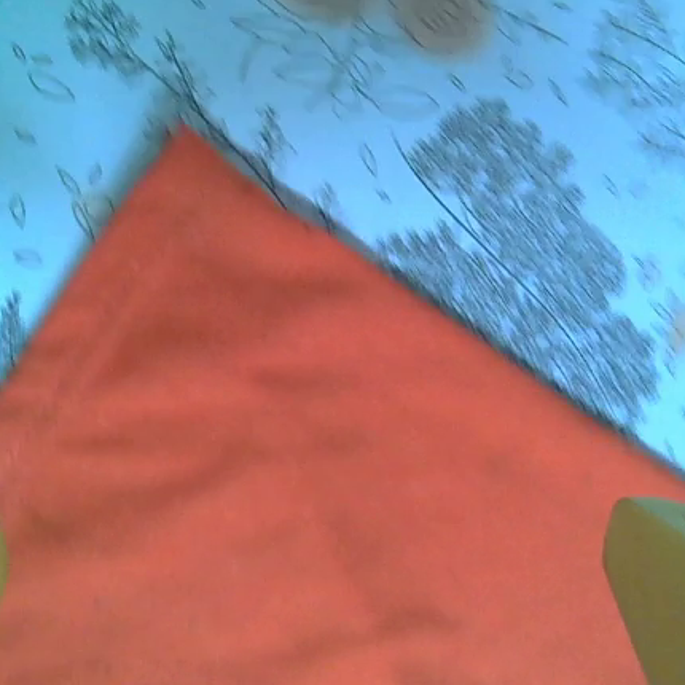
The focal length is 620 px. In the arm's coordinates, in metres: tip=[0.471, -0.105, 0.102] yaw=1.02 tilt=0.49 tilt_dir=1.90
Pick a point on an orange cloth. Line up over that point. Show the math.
Orange cloth: at (260, 473)
Spot straight below the gripper: (204, 404)
Gap right in the picture ~ 0.016 m
Gap up in the picture ~ -0.022 m
Picture right, in the arm's axes = (cos(yaw), sin(yaw)) = (cos(1.02), sin(1.02)) = (0.523, 0.852)
Picture up, in the arm's axes = (-sin(yaw), cos(yaw)) = (-0.852, 0.523)
Move = gap right * picture right + gap up * picture up = 0.016 * (0.523, 0.852) + (-0.022) * (-0.852, 0.523) = (0.027, 0.002) m
New position = tip + move = (0.471, -0.105) + (0.027, 0.002) = (0.498, -0.103) m
Length of the move = sqrt(0.027**2 + 0.002**2) = 0.027 m
Lined up before the move (within 0.02 m)? 0.027 >= 0.02, so no
